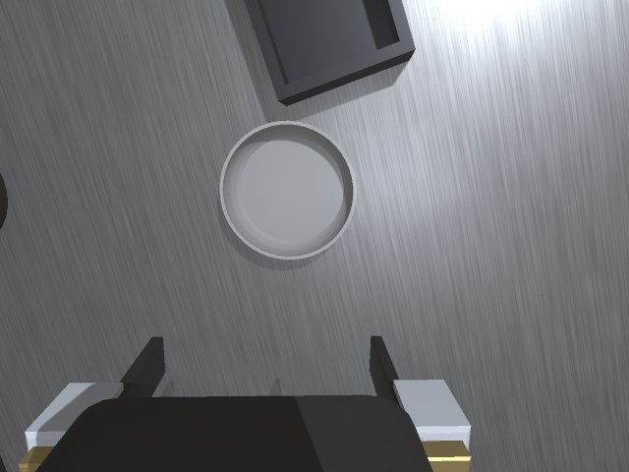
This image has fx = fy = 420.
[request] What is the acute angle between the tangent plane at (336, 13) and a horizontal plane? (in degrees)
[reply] 0
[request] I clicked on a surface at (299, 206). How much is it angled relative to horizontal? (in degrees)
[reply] 0
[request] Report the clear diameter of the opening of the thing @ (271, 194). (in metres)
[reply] 0.089
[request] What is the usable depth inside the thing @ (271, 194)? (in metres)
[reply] 0.018
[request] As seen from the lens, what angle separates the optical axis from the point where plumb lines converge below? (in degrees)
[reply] 12
